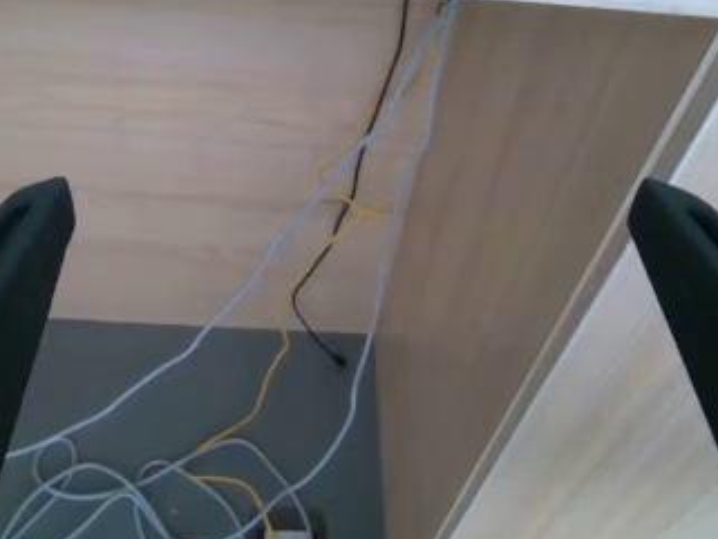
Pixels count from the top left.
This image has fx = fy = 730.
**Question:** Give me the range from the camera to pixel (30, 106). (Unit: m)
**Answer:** 0.937 m

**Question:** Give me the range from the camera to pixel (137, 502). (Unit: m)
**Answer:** 1.092 m

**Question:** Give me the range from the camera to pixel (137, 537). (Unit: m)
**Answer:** 1.071 m

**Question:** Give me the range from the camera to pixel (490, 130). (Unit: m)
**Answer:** 0.713 m

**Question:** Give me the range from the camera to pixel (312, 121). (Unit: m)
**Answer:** 0.968 m

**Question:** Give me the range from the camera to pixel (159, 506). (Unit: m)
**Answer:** 1.097 m

